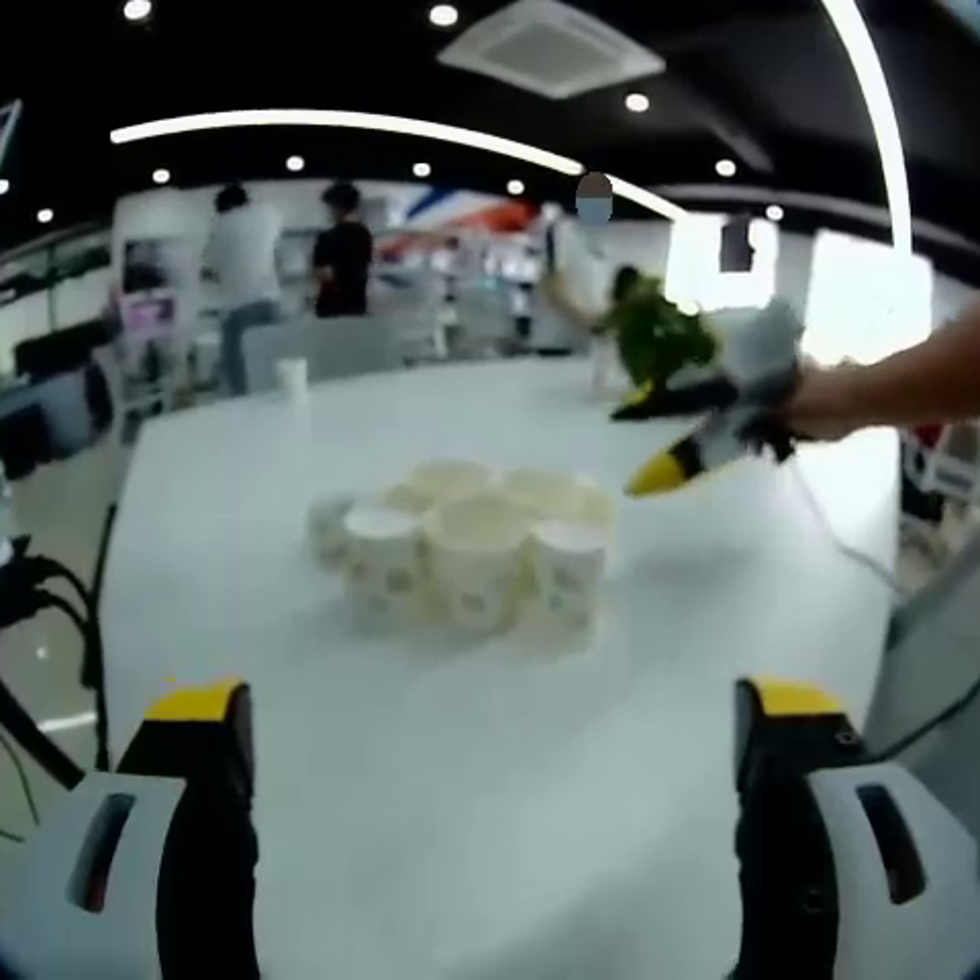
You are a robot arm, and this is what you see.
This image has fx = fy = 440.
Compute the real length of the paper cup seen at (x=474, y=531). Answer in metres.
0.10
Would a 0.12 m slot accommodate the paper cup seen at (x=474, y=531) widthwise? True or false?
true
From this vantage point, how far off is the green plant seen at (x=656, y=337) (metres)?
0.82
